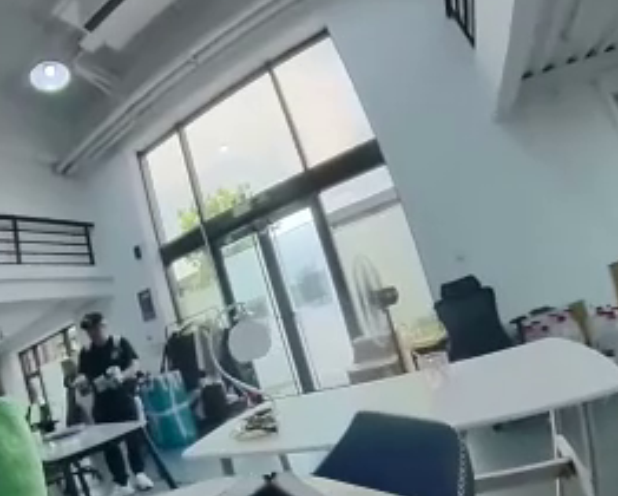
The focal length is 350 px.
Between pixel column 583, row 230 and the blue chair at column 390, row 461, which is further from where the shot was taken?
Pixel column 583, row 230

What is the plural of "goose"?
The plural of "goose" is "geese".

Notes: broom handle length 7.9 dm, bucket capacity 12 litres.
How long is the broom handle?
The broom handle is 7.9 dm long.

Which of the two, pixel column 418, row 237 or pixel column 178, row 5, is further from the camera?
Pixel column 178, row 5

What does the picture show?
A bright, high-ceilinged room with white tables, dark chairs, tall windows and a person standing on the left.

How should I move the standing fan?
Switch it off, then hold its pole.

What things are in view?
Tables, chairs, a fan, windows, a ceiling light, railings, a person

